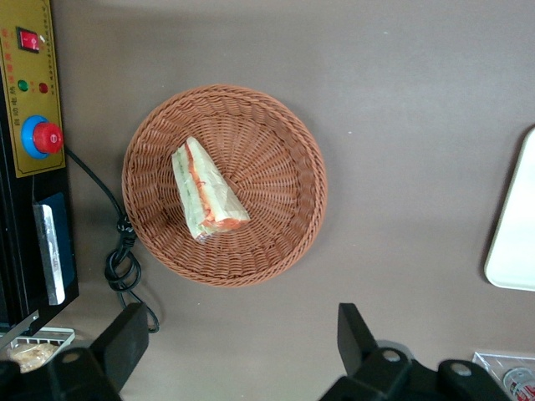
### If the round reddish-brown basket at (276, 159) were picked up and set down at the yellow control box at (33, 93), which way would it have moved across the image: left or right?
Left.

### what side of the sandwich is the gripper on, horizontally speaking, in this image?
Right.

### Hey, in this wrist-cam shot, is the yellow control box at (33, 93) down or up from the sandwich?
Up.

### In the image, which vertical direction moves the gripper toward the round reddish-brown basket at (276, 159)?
Up.

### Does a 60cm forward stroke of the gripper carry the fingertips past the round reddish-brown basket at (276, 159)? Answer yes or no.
Yes.

